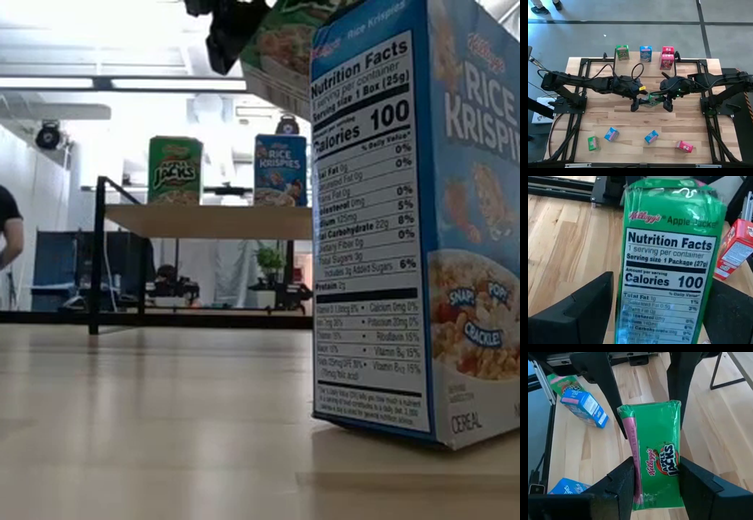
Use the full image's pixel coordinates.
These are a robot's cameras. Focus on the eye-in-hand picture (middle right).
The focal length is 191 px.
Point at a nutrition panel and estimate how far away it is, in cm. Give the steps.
Pixel: (664, 281)
Endpoints: (621, 289), (702, 297)
Apparent span = sqrt((702 - 621)^2 + (297 - 289)^2) = 81 px
Actual span: about 3.4 cm
Depth = focal length * actual span / apparent span = 191 * 3.4 / 81 = 8.0 cm
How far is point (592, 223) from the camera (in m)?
0.489
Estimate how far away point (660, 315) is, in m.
0.084
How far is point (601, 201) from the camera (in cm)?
51.7
